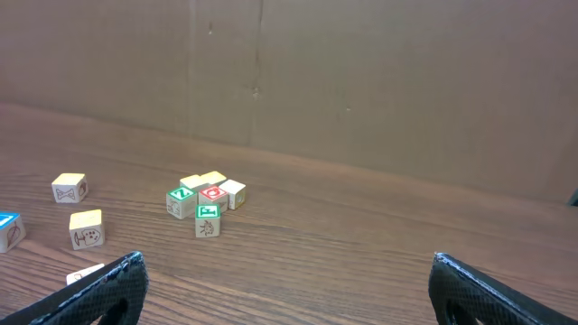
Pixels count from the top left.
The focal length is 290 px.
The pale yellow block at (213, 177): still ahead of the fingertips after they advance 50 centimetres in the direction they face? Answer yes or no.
no
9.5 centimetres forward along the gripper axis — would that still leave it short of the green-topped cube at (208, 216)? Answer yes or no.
yes
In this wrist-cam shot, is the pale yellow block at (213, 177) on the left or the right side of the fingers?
left
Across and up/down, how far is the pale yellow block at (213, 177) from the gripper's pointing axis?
left 11.7 centimetres, then down 14.4 centimetres
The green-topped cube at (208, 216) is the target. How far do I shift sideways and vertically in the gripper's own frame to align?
left 10.0 centimetres, then down 14.6 centimetres
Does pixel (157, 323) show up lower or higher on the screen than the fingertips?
lower
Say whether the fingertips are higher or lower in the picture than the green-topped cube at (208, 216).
lower
